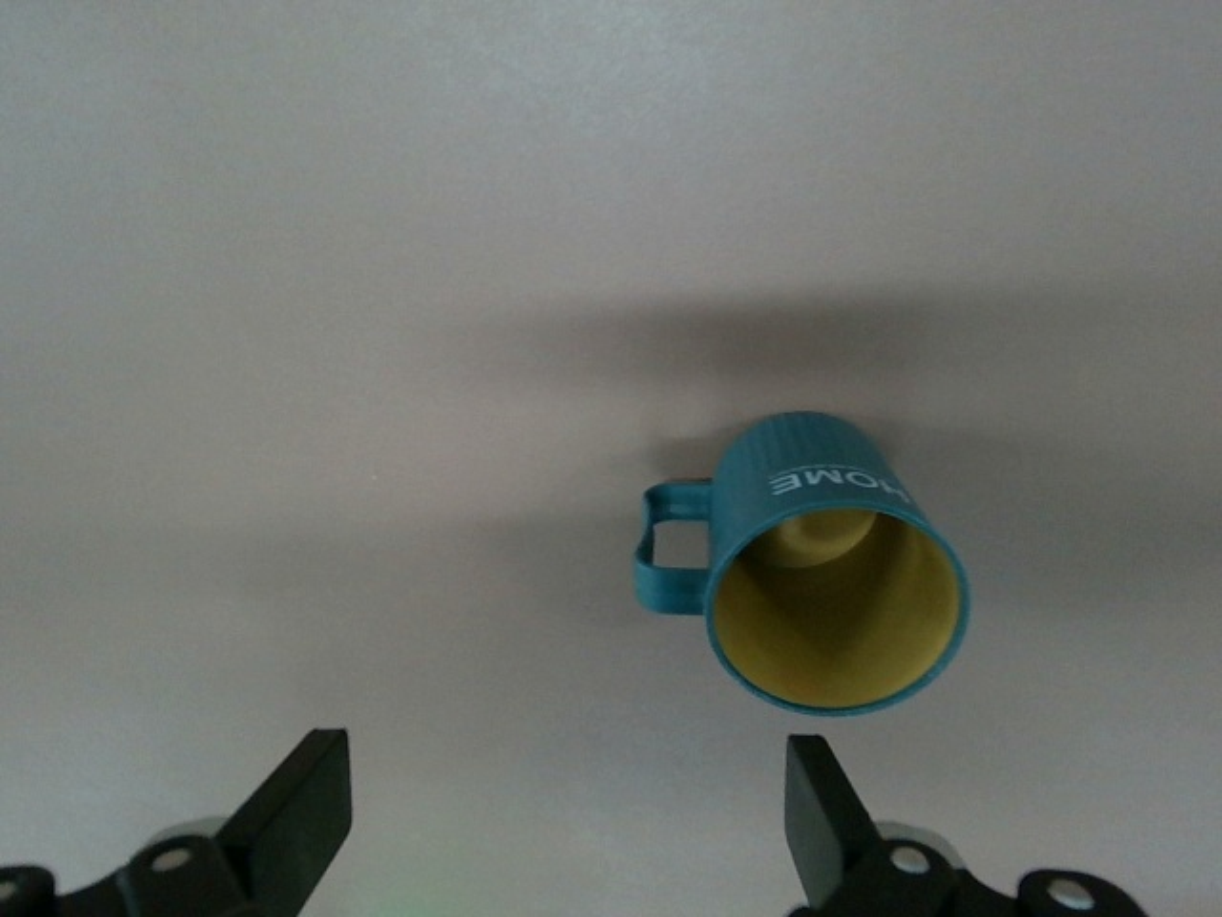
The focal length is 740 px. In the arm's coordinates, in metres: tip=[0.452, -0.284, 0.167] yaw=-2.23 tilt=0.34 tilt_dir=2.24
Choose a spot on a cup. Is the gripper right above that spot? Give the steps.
Cup: at (835, 583)
Going straight down, the gripper lands at: (625, 447)
Error right in the image ≈ 0.091 m
Error up in the image ≈ -0.054 m
Image right, in the arm's axes = (cos(yaw), sin(yaw)) = (cos(-2.23), sin(-2.23)) = (-0.612, -0.790)
Image up, in the arm's axes = (-sin(yaw), cos(yaw)) = (0.790, -0.612)
Move = error right * image right + error up * image up = 0.091 * (-0.612, -0.790) + (-0.054) * (0.790, -0.612) = (-0.098, -0.039) m
New position = tip + move = (0.452, -0.284) + (-0.098, -0.039) = (0.354, -0.323) m
Distance to move = sqrt((-0.098)^2 + (-0.039)^2) = 0.105 m
Lined up (within 0.02 m)? 0.105 >= 0.02, so no
